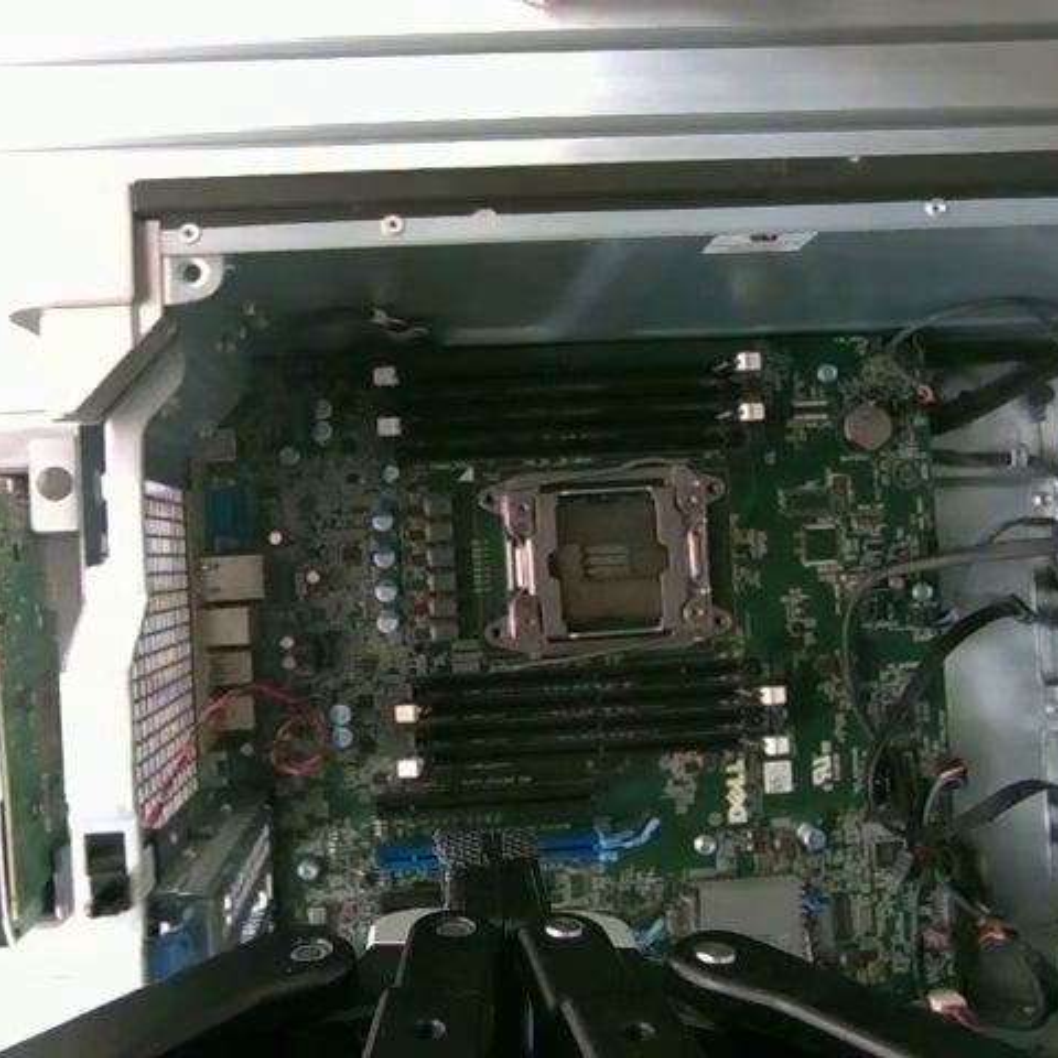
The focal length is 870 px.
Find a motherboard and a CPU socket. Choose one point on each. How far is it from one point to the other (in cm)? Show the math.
Motherboard: at (525, 589), depth: about 35.6 cm
CPU socket: at (609, 545), depth: about 36.0 cm
Offset across the image: about 3.9 cm
Depth offset = 36.0 - 35.6 = 0.4 cm
Straight-line distance = sqrt(offset across the image^2 + depth offset^2) = sqrt(3.9^2 + 0.4^2) = 3.9 cm
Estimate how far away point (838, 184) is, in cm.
23.0
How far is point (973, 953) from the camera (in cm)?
36.2
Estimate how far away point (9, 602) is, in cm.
30.4
